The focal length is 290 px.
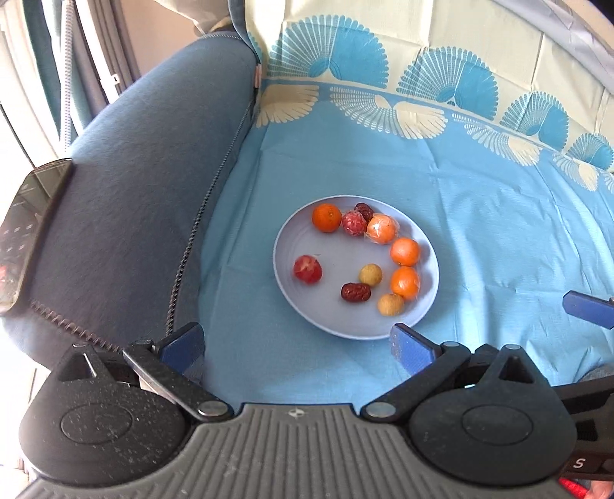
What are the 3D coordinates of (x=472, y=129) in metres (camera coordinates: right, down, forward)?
(0.408, -0.297, 0.532)

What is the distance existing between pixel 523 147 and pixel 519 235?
33.7 cm

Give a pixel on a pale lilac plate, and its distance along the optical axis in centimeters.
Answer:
(303, 245), 35.1 centimeters

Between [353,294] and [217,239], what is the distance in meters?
0.184

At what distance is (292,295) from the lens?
0.307 metres

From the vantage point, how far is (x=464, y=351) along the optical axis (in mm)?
86

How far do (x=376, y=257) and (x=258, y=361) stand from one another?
0.187 m

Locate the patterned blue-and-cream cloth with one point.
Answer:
[499, 230]

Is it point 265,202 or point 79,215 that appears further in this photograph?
point 265,202

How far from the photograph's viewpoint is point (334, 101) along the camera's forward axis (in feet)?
1.853

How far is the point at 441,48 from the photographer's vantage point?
447 mm

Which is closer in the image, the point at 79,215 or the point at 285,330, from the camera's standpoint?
the point at 79,215

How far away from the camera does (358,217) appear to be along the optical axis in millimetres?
350

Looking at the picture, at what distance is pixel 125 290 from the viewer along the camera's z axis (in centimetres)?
20.1

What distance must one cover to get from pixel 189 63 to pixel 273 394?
500 millimetres

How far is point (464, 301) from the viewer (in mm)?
315

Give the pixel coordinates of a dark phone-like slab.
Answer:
(27,230)

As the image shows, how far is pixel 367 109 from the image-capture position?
1.783 ft

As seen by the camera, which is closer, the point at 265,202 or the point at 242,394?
the point at 242,394

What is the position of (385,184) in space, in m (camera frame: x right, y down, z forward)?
(0.137, -0.114, 0.428)
